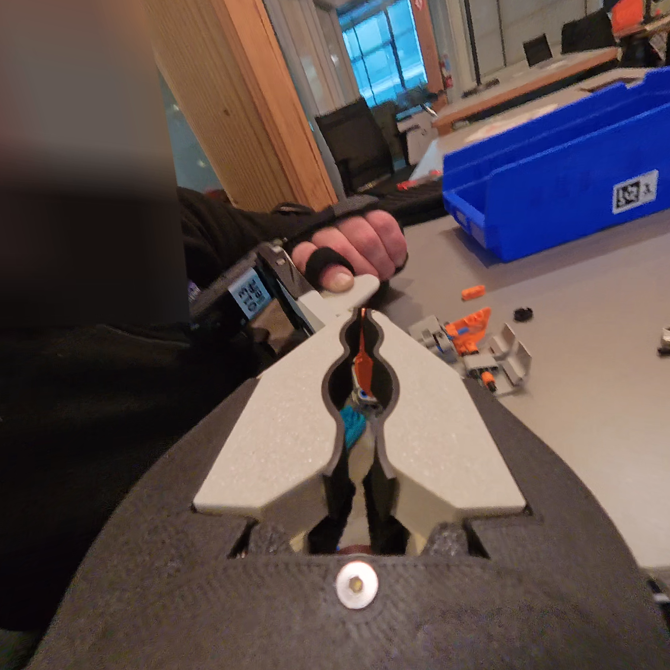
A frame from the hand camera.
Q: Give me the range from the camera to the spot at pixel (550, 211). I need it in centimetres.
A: I'd say 34.8 cm.
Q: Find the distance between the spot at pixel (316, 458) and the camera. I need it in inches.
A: Close to 2.8 in.
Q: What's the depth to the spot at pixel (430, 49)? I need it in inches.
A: Roughly 161.5 in from the viewpoint.
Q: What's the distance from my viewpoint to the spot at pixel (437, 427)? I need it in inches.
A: Around 3.1 in.
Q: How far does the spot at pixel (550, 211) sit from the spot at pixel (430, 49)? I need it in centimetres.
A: Roughly 503.0 cm.
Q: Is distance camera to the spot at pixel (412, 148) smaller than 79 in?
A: no
